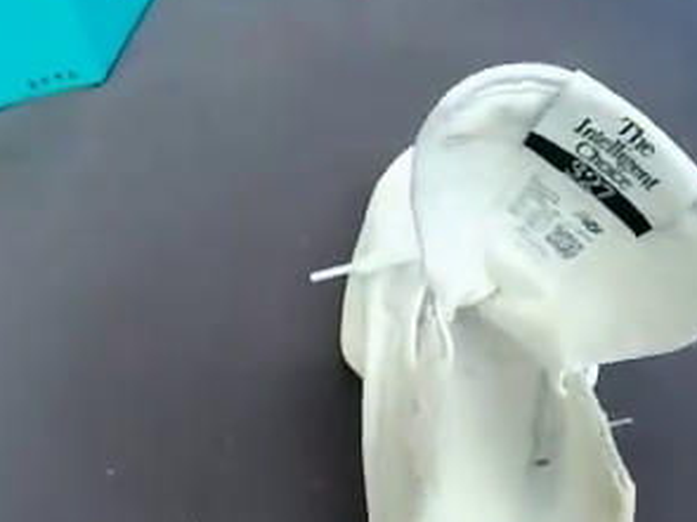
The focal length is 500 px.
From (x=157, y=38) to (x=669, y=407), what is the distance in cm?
46.2

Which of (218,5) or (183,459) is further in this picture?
(218,5)

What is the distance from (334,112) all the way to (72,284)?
19.6cm

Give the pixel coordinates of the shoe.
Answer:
[478,504]

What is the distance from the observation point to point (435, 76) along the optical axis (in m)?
0.342

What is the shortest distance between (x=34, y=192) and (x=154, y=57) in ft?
0.475

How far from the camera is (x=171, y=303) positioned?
25.8 centimetres

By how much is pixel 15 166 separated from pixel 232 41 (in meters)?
0.193

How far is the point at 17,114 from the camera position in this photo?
13.89 inches

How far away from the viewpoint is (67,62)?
332 mm

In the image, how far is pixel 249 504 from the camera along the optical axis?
207mm

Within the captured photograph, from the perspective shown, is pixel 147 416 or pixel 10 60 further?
pixel 10 60

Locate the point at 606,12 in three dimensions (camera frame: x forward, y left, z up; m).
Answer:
(0.408, -0.244, 0.262)

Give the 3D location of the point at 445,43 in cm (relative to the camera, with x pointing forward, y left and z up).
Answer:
(36.4, -7.2, 17.4)

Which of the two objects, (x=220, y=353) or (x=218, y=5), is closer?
(x=220, y=353)

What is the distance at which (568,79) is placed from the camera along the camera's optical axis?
0.090 m

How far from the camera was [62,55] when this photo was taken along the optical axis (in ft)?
1.064

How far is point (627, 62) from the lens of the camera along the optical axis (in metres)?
0.367
